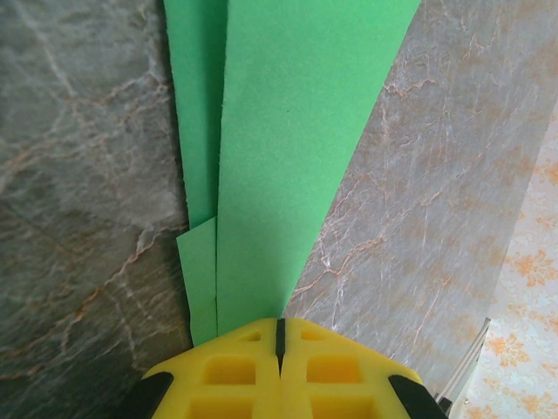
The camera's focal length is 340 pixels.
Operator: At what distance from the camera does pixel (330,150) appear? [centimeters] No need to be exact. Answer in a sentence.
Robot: The distance from the camera to pixel (330,150) is 7 cm.
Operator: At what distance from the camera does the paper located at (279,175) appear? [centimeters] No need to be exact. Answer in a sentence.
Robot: The distance from the camera to the paper located at (279,175) is 7 cm.
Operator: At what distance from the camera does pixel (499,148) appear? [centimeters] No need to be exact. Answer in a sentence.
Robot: The distance from the camera to pixel (499,148) is 25 cm.
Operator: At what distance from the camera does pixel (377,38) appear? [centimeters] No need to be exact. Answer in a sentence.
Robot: The distance from the camera to pixel (377,38) is 7 cm.
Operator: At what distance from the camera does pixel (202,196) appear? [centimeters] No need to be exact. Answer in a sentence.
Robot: The distance from the camera to pixel (202,196) is 6 cm.
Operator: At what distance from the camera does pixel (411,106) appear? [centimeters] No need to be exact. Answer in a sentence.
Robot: The distance from the camera to pixel (411,106) is 12 cm.
